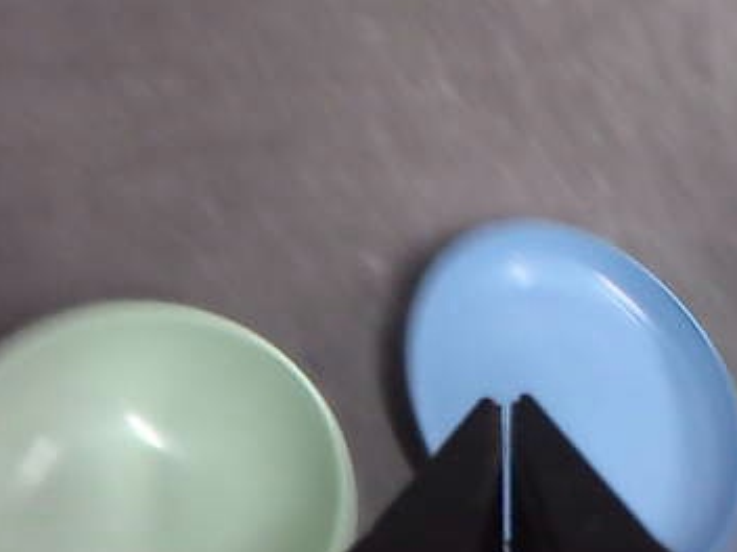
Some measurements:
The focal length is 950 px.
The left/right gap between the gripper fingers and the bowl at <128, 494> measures 0.144 m left.
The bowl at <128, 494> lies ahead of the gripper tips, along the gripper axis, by 0.192 m.
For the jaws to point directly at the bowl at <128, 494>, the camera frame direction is down.
